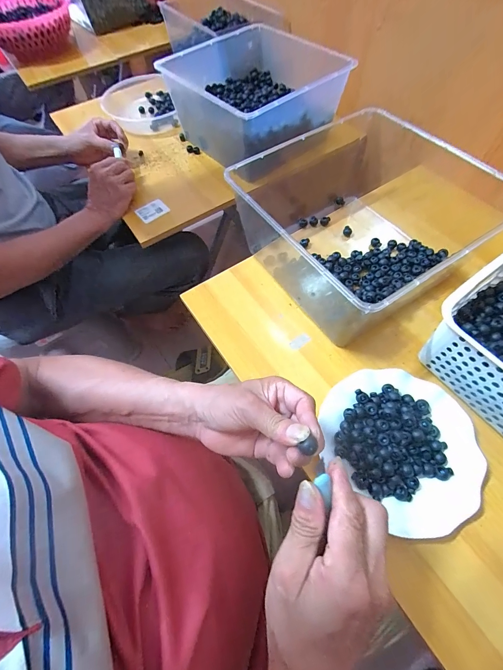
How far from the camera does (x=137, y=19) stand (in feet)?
3.525

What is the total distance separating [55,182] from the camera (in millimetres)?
718

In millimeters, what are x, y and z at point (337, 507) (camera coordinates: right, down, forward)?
(61, 123, 212)

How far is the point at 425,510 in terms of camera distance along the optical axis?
328 mm

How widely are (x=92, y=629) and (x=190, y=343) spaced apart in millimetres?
887

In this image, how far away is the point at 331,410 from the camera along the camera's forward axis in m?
0.374

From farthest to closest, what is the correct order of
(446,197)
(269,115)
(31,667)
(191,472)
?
(446,197), (269,115), (191,472), (31,667)

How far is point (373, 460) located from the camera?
341 millimetres

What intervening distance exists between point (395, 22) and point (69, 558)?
91.1 centimetres

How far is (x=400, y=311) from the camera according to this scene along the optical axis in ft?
1.527

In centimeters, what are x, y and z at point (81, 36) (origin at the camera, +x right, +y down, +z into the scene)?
(-61.3, -107.8, 107.7)

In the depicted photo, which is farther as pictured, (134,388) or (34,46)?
(34,46)

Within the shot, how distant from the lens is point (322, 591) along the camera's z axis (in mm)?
186

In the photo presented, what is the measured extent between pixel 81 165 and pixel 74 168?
2.2cm

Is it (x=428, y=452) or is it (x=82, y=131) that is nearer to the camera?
(x=428, y=452)

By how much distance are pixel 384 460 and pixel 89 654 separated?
0.302 meters

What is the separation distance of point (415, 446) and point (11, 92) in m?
1.524

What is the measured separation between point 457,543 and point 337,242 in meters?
0.461

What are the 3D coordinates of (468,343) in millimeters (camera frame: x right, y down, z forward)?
(237, 9, 326)

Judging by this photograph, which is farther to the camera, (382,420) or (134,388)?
(382,420)

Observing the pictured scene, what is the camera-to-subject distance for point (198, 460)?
32.7cm

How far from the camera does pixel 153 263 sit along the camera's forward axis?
66.8 cm

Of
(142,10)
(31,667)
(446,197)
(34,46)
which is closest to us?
(31,667)
